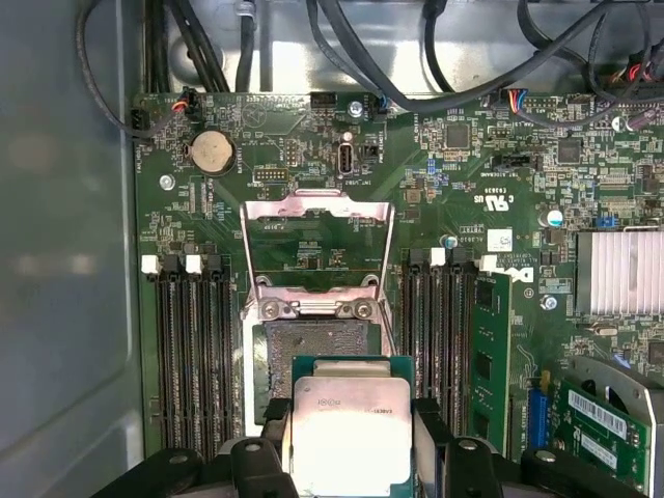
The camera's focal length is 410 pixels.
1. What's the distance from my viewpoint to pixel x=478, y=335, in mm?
199 mm.
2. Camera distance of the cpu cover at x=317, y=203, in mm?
207 mm.
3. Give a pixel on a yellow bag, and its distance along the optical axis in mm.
No yellow bag visible.
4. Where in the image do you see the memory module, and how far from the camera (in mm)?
x=488, y=354, 193 mm
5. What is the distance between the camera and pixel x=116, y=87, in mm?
192 mm.
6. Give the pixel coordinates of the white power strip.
Can't see any white power strip.
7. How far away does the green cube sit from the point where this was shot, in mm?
No green cube in this image.
